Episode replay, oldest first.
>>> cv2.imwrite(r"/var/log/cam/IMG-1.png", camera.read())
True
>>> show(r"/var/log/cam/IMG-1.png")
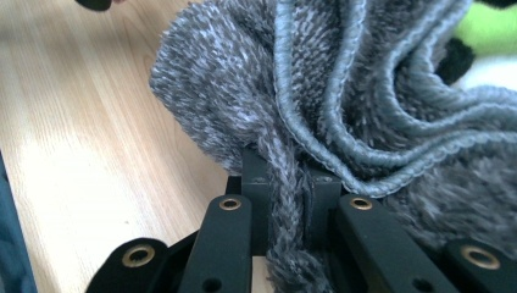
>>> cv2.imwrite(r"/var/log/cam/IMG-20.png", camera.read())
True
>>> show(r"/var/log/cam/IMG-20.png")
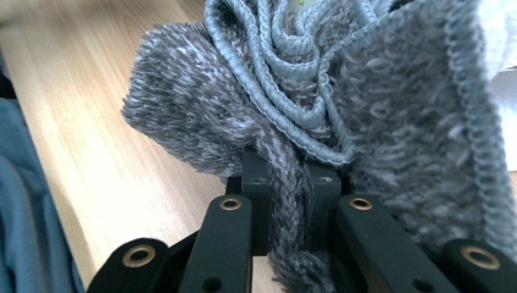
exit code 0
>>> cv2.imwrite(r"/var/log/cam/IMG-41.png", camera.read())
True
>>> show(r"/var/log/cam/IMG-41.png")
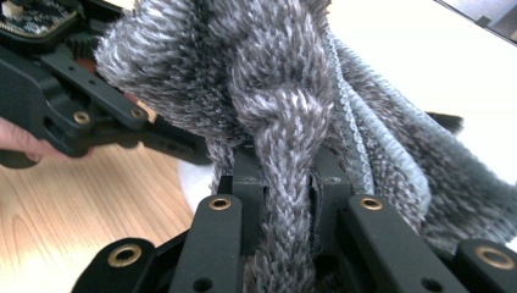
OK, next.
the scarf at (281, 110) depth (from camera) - 77 mm
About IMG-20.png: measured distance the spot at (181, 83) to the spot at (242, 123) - 26 mm
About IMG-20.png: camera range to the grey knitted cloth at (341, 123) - 86 mm
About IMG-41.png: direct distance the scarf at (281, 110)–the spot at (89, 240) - 197 mm
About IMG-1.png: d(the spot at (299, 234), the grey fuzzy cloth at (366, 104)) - 48 mm
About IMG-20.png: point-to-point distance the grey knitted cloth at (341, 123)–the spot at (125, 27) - 248 mm
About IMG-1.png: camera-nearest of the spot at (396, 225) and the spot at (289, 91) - The spot at (396, 225)
